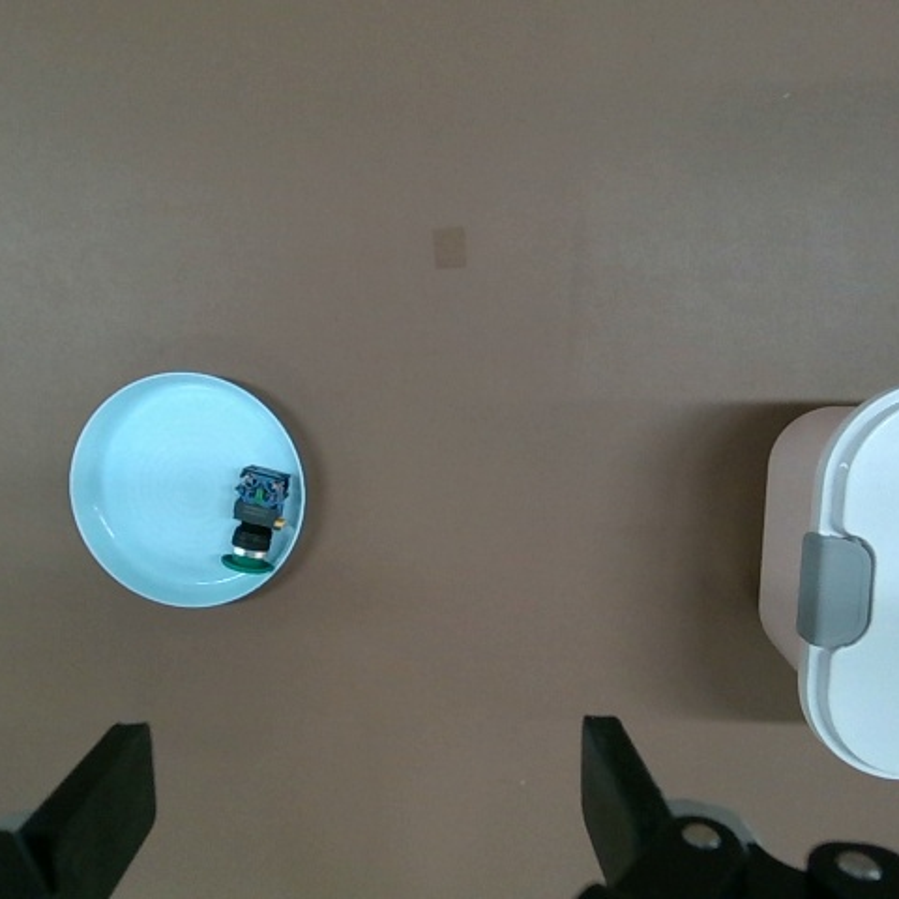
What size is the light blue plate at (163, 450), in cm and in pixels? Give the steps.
Actual size ≈ 18.2 cm
Opposite edges: (187, 373), (187, 605)
Size in pixels = 605 - 373 = 232 px
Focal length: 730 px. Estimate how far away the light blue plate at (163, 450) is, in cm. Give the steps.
Depth = focal length · actual size / size in pixels = 730 · 18.2 / 232 = 57.3 cm
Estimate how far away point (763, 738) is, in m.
0.58
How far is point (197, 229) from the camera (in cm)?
54.9
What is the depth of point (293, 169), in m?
0.54
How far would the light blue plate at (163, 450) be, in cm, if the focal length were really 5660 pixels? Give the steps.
Depth = focal length · actual size / size in pixels = 5660 · 18.2 / 232 = 444.0 cm
